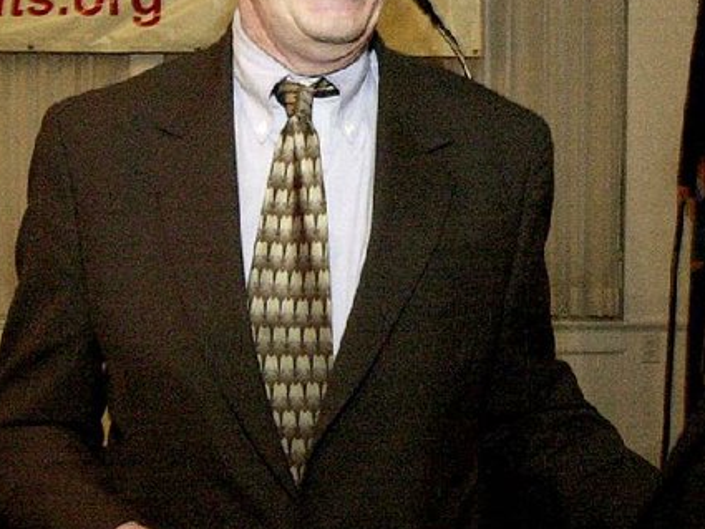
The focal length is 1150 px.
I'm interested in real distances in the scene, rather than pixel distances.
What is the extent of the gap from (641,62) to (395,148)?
3.80m

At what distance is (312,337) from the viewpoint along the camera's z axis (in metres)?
1.34

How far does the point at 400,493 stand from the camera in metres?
1.31

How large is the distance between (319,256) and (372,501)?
0.94 ft

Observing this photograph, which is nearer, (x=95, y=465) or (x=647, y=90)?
(x=95, y=465)

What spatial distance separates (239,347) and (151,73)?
41cm

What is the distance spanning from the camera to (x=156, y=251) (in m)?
1.35

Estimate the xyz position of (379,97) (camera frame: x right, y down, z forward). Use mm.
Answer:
(34, -215, 1467)

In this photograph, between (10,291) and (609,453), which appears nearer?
(609,453)

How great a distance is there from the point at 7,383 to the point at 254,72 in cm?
48

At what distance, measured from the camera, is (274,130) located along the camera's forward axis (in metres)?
1.44

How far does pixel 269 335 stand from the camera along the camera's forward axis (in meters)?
1.34

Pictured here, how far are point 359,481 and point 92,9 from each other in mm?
3626

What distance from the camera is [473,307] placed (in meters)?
1.39

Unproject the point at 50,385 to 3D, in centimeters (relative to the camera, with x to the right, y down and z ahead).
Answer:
(-35, 14, 135)

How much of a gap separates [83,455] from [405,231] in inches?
17.5

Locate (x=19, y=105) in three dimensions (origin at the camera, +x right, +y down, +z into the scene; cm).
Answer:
(-143, -68, 492)

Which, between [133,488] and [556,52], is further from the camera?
[556,52]

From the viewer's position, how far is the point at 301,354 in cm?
134

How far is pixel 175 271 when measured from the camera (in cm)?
134

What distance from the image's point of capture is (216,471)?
1.30 metres
